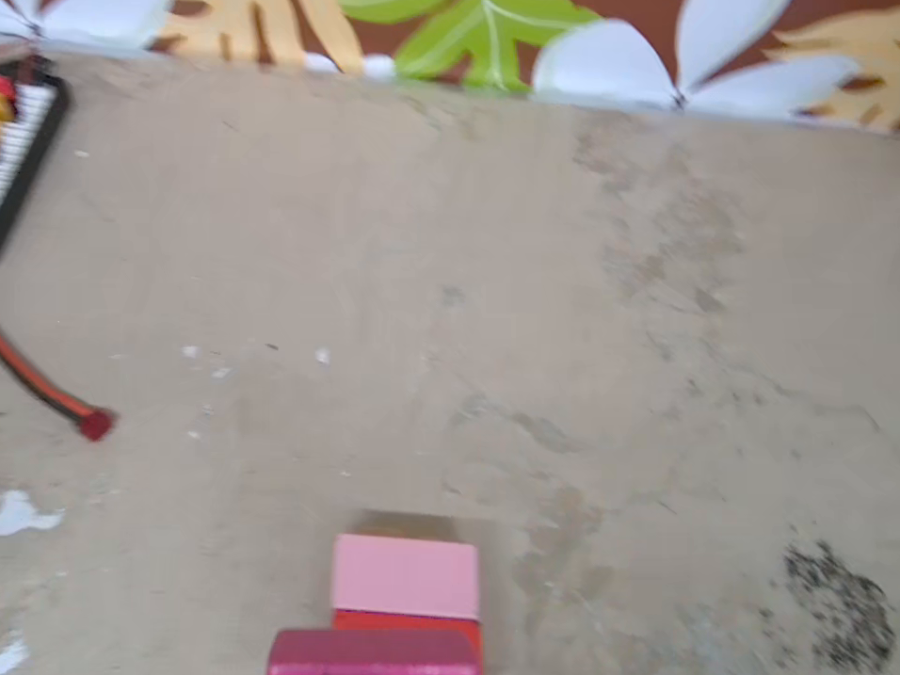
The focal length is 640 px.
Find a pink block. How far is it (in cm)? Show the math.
Location: (394, 574)
Edge pixels: (333, 570), (477, 582)
Size in pixels = sqrt((477 - 333)^2 + (582 - 570)^2) = 144 px
Real size: about 5.9 cm
Depth = focal length * real size / size in pixels = 640 * 5.9 / 144 = 26.2 cm
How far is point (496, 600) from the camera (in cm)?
29.1
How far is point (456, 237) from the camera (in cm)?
39.7
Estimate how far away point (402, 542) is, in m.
0.27
